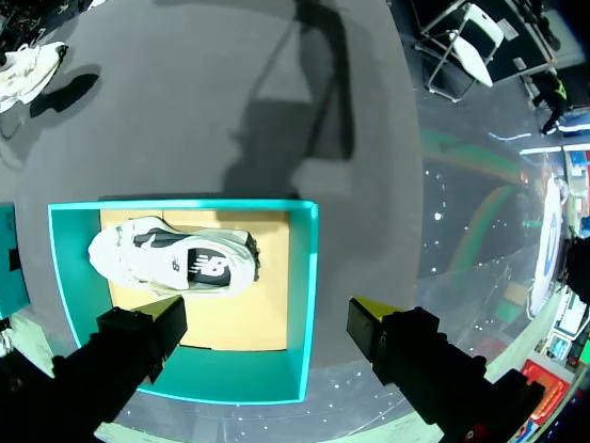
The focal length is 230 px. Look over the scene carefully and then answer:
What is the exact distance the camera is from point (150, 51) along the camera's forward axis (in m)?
0.290

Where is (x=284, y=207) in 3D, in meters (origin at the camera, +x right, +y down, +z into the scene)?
(-0.011, -0.014, 0.234)

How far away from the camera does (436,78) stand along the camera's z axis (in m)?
1.253

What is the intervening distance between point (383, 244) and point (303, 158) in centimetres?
22.3

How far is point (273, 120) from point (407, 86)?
0.321 meters

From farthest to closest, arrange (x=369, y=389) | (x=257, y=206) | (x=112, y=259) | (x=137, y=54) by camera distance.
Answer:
1. (x=369, y=389)
2. (x=137, y=54)
3. (x=112, y=259)
4. (x=257, y=206)

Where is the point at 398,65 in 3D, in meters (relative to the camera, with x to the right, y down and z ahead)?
(0.247, -0.354, 0.388)

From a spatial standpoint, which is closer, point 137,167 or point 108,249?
point 108,249

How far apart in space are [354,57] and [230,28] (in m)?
0.261

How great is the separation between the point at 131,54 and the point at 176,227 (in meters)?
0.395

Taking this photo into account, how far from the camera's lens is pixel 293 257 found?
1.103ft

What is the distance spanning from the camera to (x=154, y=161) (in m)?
0.323

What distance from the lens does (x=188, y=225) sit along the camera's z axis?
341mm

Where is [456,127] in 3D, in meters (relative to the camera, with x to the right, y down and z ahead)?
(1.258, -0.706, 1.301)

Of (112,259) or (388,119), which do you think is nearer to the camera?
(112,259)

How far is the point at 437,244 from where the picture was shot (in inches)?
52.52

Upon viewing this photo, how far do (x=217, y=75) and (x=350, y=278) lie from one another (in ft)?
1.471

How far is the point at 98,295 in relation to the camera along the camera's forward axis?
28.0 cm

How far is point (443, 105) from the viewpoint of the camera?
4.152ft

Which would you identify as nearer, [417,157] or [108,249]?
[108,249]

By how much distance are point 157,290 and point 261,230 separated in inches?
7.43

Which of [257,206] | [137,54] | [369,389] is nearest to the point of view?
[257,206]

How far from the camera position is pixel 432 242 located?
132.1cm
